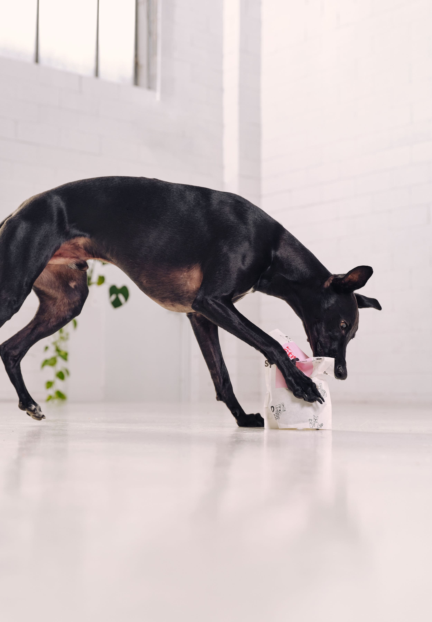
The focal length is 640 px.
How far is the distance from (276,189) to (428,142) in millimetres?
2201

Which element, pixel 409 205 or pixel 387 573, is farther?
pixel 409 205

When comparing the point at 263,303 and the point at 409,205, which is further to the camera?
the point at 263,303

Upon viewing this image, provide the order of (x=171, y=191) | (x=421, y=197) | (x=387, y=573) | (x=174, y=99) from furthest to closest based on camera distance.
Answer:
(x=174, y=99)
(x=421, y=197)
(x=171, y=191)
(x=387, y=573)

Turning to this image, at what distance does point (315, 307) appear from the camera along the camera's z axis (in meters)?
2.66

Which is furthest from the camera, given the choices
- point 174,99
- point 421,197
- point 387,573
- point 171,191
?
point 174,99

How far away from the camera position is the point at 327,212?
7.95 m

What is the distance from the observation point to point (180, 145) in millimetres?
8359

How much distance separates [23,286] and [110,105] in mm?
5864

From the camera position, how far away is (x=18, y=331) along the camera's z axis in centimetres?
292

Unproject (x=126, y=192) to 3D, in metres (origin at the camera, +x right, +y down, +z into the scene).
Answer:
(-0.37, -0.50, 2.69)

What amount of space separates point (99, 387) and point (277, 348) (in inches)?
216

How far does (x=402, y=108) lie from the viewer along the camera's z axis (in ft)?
23.9

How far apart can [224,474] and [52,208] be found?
1.67 meters

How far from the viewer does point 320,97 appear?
26.6 ft

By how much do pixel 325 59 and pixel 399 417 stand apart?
18.3 ft

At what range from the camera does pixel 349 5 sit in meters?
7.83

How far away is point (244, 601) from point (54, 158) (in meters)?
7.42

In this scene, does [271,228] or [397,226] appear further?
[397,226]

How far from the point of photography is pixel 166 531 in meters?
0.78

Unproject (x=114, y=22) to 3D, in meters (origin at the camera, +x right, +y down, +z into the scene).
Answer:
(-1.24, -3.54, 7.89)

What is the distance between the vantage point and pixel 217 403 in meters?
7.30

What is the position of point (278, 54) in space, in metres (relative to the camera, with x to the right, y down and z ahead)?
(0.84, -3.45, 8.66)
